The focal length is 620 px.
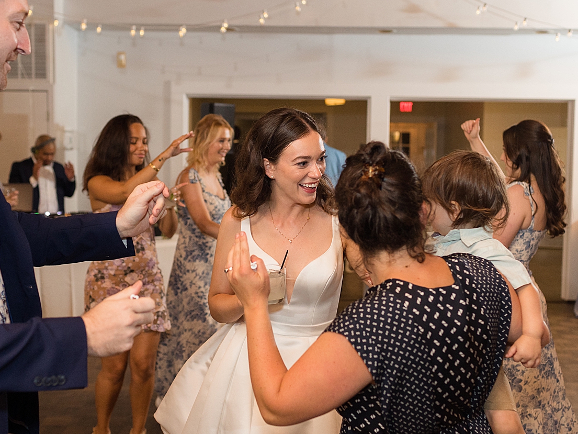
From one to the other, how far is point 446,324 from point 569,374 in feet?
12.2

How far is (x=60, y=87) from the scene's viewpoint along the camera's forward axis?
624 cm

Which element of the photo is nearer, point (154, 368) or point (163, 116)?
point (154, 368)

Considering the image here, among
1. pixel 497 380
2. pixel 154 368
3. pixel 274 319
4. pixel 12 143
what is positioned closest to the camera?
pixel 497 380

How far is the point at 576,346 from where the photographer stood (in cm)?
507

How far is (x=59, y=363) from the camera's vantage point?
40.1 inches

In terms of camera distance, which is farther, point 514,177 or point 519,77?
point 519,77

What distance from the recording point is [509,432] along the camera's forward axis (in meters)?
1.46

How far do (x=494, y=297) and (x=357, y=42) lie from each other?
562cm

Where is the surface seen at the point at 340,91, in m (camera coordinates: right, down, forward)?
(0.54, -1.31, 6.45)

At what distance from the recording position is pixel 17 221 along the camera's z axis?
1313 mm

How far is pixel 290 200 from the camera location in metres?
2.08

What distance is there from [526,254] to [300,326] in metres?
1.33

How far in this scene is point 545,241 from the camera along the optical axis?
863 cm

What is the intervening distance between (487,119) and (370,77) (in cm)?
214

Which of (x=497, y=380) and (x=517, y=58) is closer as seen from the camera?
(x=497, y=380)

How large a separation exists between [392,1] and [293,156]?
15.2ft

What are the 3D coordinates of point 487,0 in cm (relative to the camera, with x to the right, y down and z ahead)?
(195, -212, 608)

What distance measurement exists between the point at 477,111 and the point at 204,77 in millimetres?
3742

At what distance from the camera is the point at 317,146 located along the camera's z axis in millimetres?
2024

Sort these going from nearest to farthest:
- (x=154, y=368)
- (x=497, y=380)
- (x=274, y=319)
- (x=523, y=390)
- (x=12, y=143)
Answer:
(x=497, y=380), (x=274, y=319), (x=523, y=390), (x=154, y=368), (x=12, y=143)

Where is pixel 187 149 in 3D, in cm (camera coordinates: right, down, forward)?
(-53, -35, 322)

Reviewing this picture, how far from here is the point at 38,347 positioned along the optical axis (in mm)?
1007
